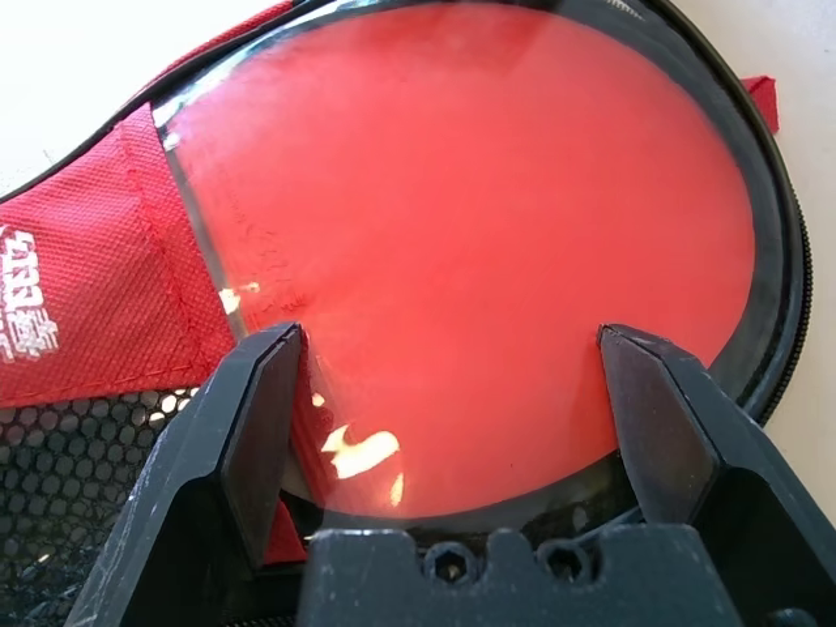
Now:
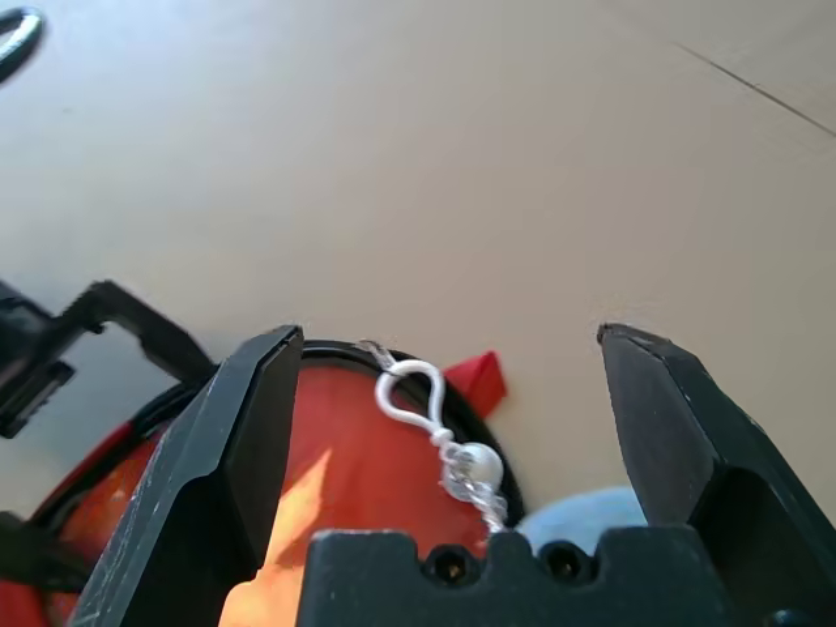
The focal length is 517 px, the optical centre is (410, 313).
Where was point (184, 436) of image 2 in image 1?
on the gripper
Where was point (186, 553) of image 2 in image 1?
on the gripper
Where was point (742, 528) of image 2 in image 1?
on the gripper
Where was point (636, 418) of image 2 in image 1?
on the gripper
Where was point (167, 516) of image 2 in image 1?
on the gripper
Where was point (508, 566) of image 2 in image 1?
on the gripper
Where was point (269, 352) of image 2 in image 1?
on the gripper
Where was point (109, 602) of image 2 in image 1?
on the gripper
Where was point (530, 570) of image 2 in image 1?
on the gripper
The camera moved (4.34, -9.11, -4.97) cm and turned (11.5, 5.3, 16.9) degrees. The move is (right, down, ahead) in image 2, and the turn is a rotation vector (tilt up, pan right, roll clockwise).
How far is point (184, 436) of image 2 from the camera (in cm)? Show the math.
Same point in image 1: it moves with the camera, so can't triangulate
Depth ≈ 8.3 cm
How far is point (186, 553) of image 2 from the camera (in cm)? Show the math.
Same point in image 1: it moves with the camera, so can't triangulate
Depth ≈ 7.4 cm
